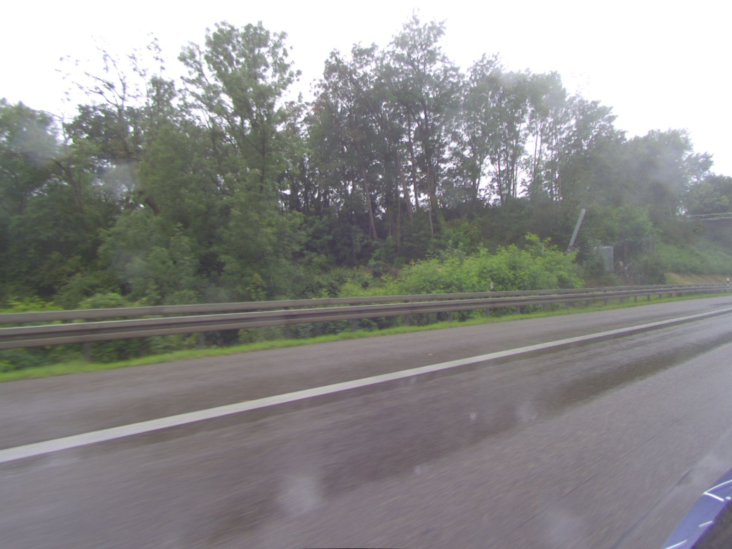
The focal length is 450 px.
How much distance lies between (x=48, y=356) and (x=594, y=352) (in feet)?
41.6

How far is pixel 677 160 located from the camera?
61.8 m

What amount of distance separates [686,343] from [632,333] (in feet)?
4.29

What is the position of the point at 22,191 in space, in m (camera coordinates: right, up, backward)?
(-32.35, 7.47, -41.80)

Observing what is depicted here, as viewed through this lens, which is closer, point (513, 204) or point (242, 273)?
point (242, 273)

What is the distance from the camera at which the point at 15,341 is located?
6773 mm

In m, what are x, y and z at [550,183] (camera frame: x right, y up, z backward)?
(18.97, 9.01, -47.17)

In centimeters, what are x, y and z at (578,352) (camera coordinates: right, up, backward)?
(405, -142, -878)

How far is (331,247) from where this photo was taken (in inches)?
2020

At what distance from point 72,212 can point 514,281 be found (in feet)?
122

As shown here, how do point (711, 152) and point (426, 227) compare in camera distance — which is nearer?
point (426, 227)

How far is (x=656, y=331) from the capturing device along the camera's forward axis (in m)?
11.9

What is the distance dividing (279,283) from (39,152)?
27121mm

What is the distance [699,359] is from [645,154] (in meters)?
59.1

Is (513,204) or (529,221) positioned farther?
(513,204)

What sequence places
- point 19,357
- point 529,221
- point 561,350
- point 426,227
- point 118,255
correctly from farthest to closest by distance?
point 426,227
point 529,221
point 118,255
point 19,357
point 561,350

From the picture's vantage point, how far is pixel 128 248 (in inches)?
962

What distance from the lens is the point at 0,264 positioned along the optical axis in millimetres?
38111

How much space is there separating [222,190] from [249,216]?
25.2 feet

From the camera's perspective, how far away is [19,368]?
11018 millimetres

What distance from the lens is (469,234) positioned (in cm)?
4523

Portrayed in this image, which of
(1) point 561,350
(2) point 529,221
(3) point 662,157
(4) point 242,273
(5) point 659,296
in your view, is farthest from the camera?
(3) point 662,157

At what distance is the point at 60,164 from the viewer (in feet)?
132
